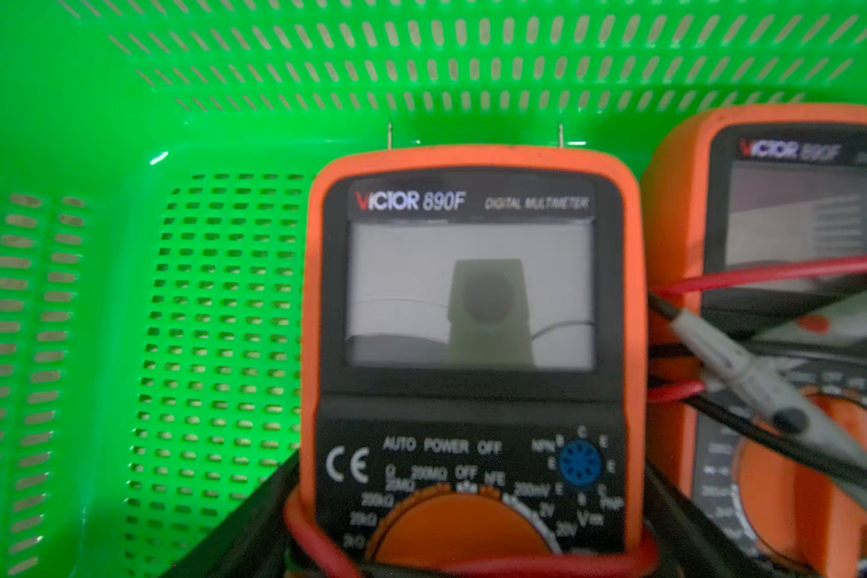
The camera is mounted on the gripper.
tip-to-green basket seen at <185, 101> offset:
left: 5 inches, up: 3 inches, forward: 3 inches
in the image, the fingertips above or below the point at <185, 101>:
below
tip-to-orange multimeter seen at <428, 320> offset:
left: 0 inches, up: 2 inches, back: 0 inches
